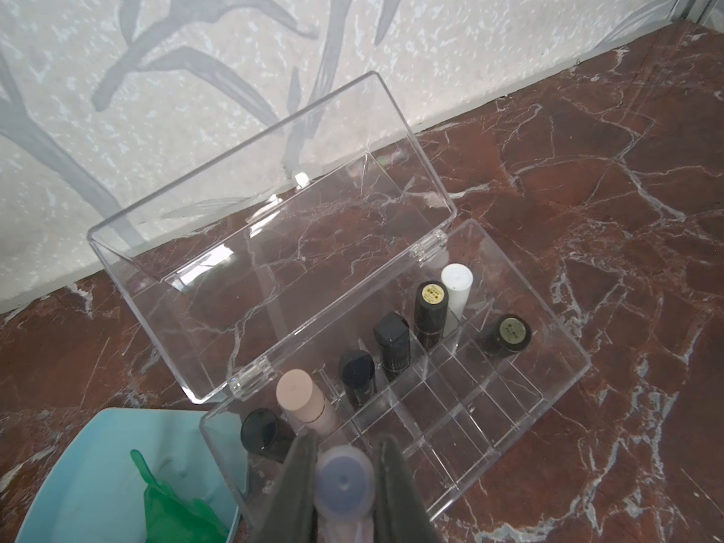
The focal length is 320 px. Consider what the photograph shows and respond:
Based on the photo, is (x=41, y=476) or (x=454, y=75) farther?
(x=454, y=75)

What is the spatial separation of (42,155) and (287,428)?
0.332 m

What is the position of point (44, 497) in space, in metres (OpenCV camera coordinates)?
(-0.221, 0.147, 0.212)

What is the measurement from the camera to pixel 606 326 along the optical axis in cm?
25.2

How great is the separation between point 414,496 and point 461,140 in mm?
379

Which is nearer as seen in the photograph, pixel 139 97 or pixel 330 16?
pixel 139 97

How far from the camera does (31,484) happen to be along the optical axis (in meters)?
0.232

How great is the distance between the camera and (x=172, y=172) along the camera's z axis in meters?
0.345

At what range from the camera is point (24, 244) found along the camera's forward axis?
0.326m

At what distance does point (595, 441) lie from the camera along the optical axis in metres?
0.214

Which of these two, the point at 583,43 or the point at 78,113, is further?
the point at 583,43

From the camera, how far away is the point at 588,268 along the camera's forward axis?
280mm

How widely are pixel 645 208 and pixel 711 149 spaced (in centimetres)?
10.6

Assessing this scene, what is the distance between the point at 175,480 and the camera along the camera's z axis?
221mm

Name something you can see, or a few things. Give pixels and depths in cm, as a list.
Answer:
- white lipstick [455, 288]: 20.0 cm
- black lipsticks [391, 342]: 18.1 cm
- lilac lipstick [345, 481]: 7.9 cm
- pale pink lipstick [302, 397]: 15.5 cm

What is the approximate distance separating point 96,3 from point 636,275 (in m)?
0.469

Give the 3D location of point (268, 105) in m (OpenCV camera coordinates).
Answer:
(-0.103, -0.169, 0.343)

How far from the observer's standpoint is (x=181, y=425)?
0.240 meters
